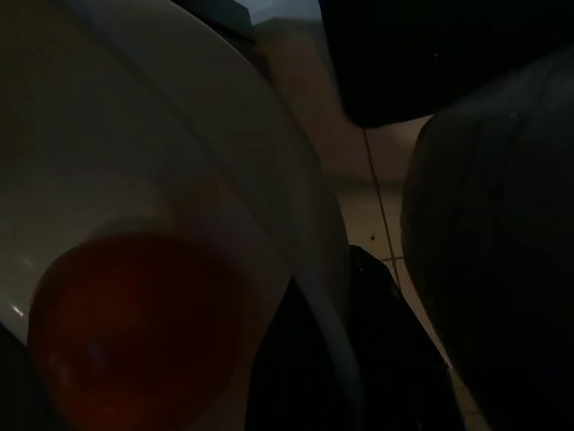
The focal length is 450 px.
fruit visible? Yes.
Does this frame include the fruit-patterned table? No.
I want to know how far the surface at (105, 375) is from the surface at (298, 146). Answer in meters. 0.073 meters.
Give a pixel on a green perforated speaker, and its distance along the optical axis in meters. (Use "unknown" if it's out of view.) unknown
